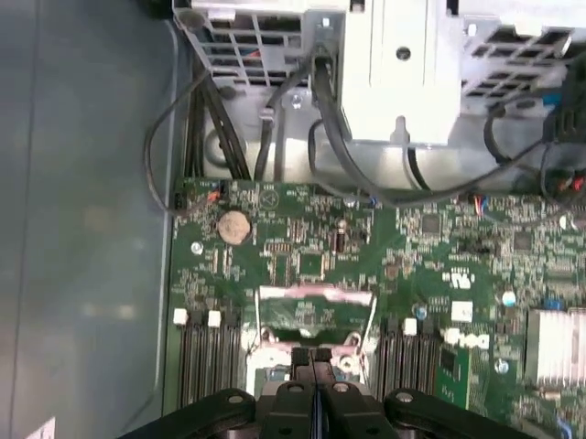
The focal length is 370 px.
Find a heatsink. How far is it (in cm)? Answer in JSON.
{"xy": [558, 344], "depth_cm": 21.5}
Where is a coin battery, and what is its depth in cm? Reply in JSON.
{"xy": [233, 227], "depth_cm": 22.3}
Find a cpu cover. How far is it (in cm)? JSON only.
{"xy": [316, 294], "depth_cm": 22.8}
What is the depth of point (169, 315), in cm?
22.9
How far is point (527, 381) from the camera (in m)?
0.224
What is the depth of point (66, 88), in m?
0.120
